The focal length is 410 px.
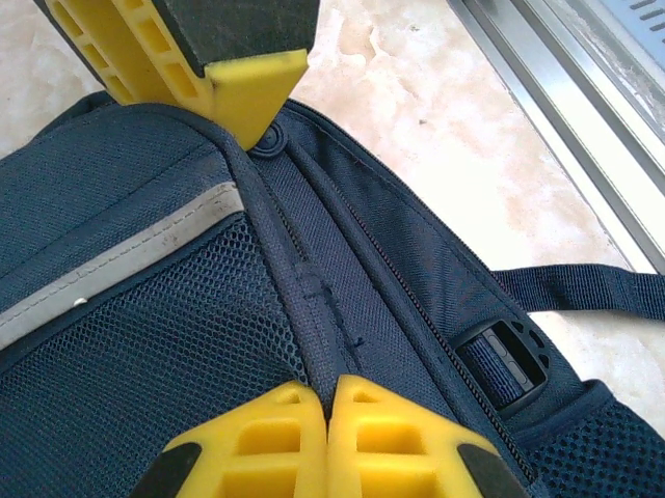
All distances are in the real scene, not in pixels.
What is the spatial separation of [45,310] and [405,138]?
0.220 metres

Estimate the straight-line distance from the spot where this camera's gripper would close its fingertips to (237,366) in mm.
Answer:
23

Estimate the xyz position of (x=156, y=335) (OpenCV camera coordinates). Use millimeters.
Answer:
(-42, 21, 100)

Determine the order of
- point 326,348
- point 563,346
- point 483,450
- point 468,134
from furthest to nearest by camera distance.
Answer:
point 468,134 → point 563,346 → point 326,348 → point 483,450

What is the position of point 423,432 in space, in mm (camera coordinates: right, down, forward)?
(17, 30, 69)

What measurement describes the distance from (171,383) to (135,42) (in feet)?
0.349

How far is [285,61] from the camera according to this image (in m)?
0.110

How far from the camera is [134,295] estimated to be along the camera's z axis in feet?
0.334

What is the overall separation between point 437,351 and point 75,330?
105 millimetres

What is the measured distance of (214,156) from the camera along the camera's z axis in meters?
0.103

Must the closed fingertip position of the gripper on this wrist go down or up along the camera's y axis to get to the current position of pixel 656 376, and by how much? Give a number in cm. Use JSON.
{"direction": "down", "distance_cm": 2.7}

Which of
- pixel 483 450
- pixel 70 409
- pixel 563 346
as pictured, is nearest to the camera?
pixel 483 450

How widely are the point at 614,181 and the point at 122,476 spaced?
276 mm

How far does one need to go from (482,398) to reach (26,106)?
38.0cm

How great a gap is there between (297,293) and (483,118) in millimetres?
226

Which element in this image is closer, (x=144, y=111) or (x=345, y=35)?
(x=144, y=111)

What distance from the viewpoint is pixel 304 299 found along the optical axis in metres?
0.089

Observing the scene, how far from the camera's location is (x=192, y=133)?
0.108 m

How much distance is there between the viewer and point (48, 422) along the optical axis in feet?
0.355

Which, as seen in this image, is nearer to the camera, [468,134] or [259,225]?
[259,225]

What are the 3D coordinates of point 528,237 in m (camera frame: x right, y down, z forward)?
(0.115, -0.009, 0.231)

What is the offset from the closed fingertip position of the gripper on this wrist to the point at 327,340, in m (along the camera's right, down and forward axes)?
(0.000, -0.016, -0.008)

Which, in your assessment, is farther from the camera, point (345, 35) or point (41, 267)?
point (345, 35)

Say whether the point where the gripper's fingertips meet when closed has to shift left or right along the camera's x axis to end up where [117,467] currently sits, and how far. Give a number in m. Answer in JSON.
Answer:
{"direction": "left", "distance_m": 0.054}

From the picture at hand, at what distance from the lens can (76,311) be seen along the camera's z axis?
0.349ft

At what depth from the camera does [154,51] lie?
104mm

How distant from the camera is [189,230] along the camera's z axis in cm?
9.9
